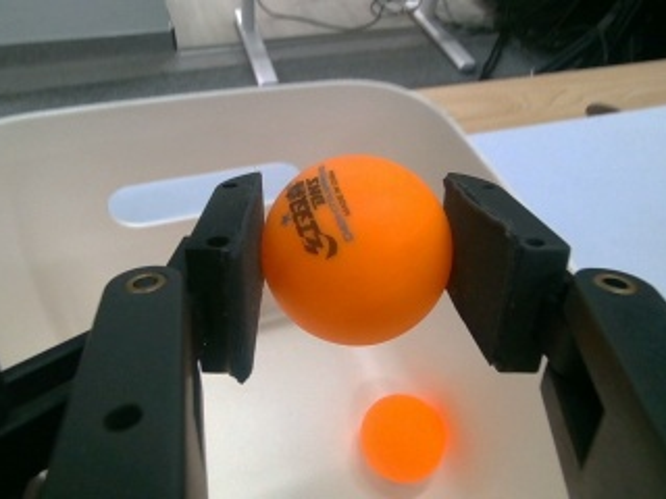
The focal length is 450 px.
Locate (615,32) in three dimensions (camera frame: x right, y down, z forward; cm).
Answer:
(87.0, -67.2, 140.0)

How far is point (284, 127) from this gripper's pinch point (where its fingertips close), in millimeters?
90

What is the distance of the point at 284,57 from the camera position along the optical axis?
170.7 centimetres

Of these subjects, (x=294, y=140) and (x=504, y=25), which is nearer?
(x=294, y=140)

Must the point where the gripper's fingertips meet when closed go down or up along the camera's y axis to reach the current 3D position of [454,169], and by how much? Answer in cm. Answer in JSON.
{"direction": "up", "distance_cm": 2.5}

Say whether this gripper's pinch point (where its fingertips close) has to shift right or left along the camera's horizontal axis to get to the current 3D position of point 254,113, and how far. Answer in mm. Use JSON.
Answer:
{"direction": "left", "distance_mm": 33}

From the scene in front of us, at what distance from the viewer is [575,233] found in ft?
1.14

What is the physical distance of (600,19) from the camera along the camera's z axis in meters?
1.45

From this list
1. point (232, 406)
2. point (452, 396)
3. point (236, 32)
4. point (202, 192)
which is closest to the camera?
point (452, 396)

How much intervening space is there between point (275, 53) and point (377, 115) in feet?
5.56

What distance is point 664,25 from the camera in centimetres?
135.7

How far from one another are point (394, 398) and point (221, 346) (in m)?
0.16

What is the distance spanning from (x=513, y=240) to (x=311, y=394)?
0.19 metres

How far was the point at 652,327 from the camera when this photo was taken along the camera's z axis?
0.221ft

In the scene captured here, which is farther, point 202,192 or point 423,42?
point 423,42

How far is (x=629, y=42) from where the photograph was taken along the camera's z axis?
1.42 metres

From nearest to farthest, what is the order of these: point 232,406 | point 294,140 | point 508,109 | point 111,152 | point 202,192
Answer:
point 111,152
point 294,140
point 232,406
point 202,192
point 508,109

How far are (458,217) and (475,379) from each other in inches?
4.54

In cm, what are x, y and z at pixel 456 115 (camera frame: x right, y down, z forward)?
(12.7, -13.7, 46.4)

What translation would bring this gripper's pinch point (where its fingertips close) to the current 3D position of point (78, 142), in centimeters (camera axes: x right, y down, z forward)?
(-9.4, -3.4, 5.1)

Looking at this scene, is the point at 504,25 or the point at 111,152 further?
the point at 504,25

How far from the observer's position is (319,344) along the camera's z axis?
264 millimetres

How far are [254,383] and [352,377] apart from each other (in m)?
0.05

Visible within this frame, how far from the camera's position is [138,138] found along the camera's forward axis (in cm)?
16.6

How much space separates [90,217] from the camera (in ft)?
0.60

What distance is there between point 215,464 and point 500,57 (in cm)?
203.3

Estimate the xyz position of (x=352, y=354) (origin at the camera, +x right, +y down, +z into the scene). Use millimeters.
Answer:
(11, 61, 260)
